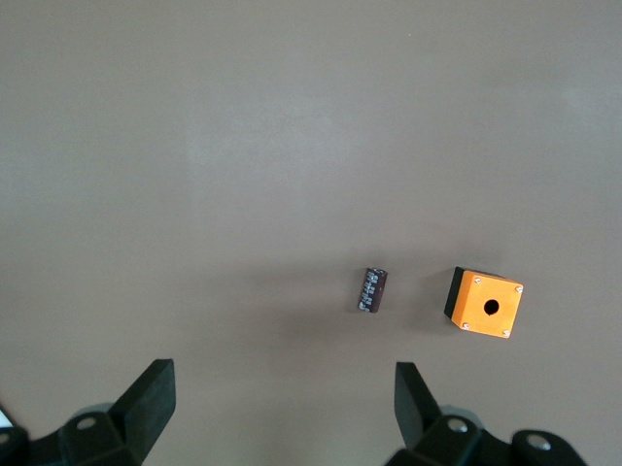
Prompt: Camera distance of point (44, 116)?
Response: 53.0 cm.

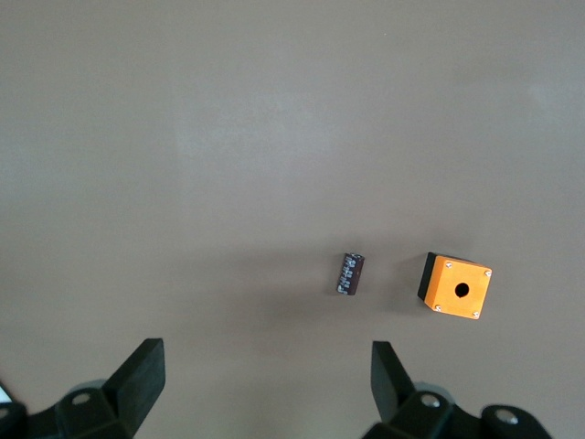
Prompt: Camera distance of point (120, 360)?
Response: 57.9 cm.

